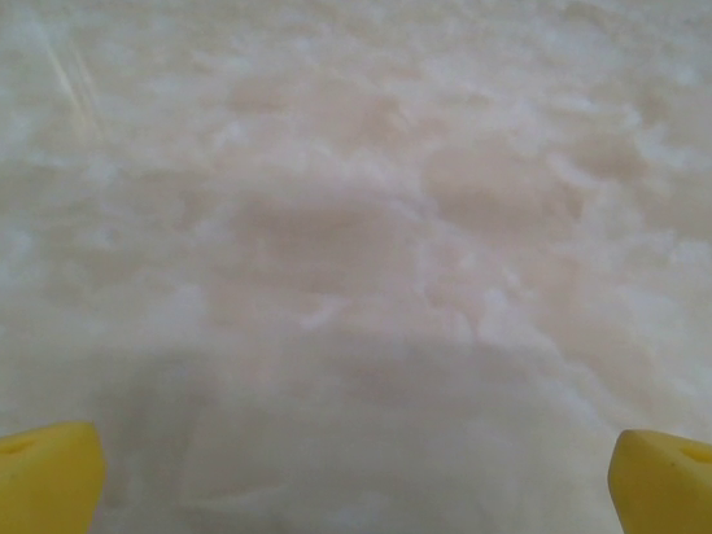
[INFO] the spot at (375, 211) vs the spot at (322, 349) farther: spot at (375, 211)
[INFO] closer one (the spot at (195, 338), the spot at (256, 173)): spot at (195, 338)
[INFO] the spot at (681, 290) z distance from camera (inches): 7.7
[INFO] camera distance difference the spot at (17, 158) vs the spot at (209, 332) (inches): 1.8
